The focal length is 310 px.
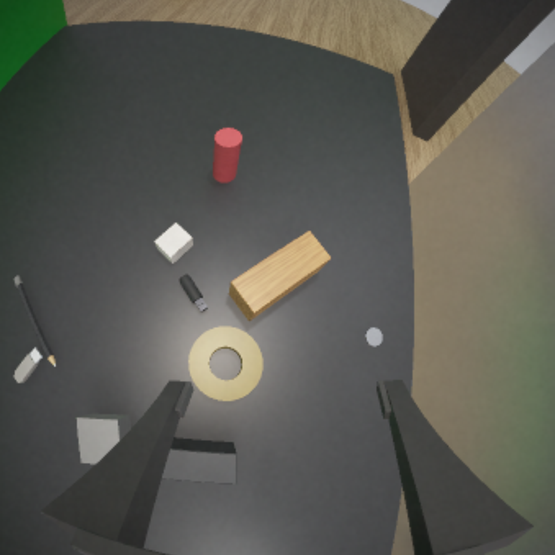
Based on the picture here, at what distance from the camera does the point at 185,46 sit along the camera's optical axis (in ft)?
1.47

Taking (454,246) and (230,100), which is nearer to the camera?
(230,100)

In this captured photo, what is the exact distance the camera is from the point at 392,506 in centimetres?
27.3

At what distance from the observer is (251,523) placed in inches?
9.67

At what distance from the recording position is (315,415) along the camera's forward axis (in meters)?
0.30

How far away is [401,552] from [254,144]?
91.2 centimetres

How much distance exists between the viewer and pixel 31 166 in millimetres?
321

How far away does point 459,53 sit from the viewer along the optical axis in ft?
3.64

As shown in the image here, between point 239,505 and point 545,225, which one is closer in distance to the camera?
point 239,505

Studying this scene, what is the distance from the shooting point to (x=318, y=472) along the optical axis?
277mm

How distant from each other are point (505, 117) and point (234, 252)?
653 mm

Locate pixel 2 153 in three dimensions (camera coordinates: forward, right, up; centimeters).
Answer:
(31.7, -42.4, 19.8)

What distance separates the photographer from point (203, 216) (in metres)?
0.34

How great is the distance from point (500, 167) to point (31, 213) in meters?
0.81

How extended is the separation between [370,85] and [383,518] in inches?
27.53

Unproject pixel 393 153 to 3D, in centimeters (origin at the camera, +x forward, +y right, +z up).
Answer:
(44.7, 18.2, 20.4)

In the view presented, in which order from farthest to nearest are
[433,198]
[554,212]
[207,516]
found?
[433,198]
[554,212]
[207,516]
